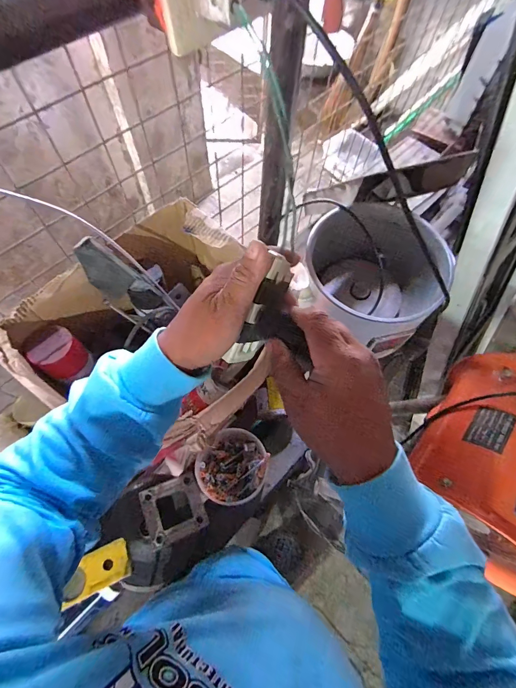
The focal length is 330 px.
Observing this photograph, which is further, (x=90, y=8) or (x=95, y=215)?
(x=95, y=215)

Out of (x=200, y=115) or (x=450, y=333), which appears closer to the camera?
(x=200, y=115)

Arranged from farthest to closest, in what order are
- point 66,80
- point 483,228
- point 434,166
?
1. point 434,166
2. point 483,228
3. point 66,80

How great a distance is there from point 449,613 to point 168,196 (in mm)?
564

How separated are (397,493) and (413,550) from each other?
0.116 ft

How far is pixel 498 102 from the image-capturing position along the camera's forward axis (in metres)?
0.499

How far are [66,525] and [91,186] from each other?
0.376m

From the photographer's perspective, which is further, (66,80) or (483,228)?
(483,228)

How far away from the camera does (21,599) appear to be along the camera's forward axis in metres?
0.214

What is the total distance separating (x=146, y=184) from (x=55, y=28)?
20.9 centimetres

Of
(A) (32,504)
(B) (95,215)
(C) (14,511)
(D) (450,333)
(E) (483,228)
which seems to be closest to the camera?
(C) (14,511)

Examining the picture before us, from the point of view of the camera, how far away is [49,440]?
0.967ft

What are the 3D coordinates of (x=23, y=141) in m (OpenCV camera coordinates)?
(-0.235, -0.203, 0.335)

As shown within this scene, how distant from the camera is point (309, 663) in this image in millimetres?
326

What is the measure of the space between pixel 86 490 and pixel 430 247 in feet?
1.994

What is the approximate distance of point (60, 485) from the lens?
0.293 metres

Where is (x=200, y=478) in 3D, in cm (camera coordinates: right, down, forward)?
(-9.2, 21.5, 53.4)

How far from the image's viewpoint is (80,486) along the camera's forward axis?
0.982 feet

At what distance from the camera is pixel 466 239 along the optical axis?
0.639m

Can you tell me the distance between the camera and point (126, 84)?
14.51 inches

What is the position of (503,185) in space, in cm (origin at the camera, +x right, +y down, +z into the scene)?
(39.0, -25.2, 53.1)

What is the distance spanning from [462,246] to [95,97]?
0.650m

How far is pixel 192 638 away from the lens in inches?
10.16
